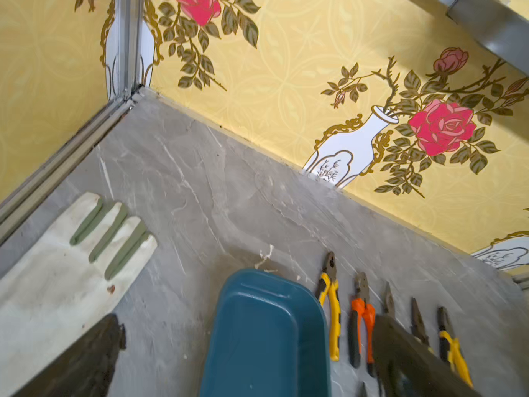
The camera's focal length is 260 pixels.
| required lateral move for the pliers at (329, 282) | Right |
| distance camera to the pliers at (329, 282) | 18.6 inches |
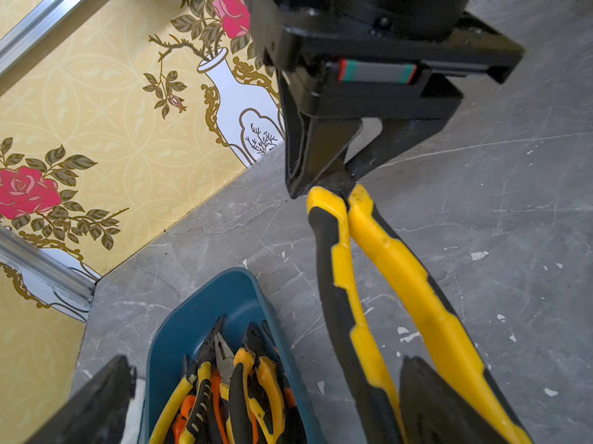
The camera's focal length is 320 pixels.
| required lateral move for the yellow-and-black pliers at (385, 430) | Right |
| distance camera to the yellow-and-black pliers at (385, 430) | 3.4 inches |
